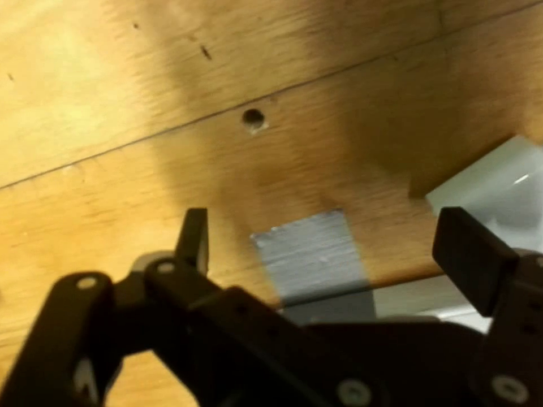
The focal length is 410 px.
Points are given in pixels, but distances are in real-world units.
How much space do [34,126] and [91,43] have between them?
5.2 cm

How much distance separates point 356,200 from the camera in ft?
0.62

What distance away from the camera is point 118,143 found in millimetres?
191

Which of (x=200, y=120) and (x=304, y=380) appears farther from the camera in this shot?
(x=200, y=120)

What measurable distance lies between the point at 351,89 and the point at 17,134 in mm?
156

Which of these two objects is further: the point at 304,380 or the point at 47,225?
the point at 47,225

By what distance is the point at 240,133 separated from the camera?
0.598ft

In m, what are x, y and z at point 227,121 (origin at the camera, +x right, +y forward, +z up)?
(-0.019, 0.181, 0.036)

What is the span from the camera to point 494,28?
15.5 centimetres

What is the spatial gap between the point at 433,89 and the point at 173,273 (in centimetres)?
12.3

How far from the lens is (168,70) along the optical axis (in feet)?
0.57

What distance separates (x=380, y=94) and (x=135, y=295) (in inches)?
4.77

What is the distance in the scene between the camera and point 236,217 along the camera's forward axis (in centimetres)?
20.1

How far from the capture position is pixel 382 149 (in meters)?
0.18

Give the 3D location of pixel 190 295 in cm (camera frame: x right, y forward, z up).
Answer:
(-1.9, 9.7, -2.2)

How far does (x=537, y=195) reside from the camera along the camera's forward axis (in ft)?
0.54

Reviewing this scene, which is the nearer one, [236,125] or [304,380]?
[304,380]

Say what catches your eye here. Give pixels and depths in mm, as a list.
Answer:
- charger (516, 194): 166 mm
